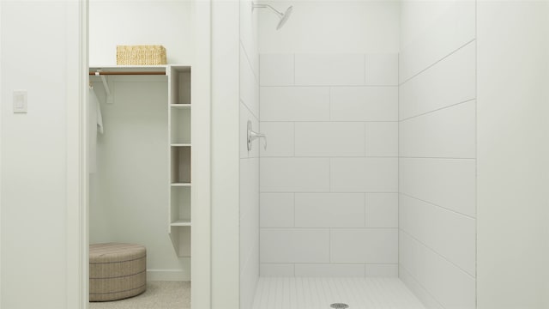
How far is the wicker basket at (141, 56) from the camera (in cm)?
377.7
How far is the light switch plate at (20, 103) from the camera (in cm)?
195.0
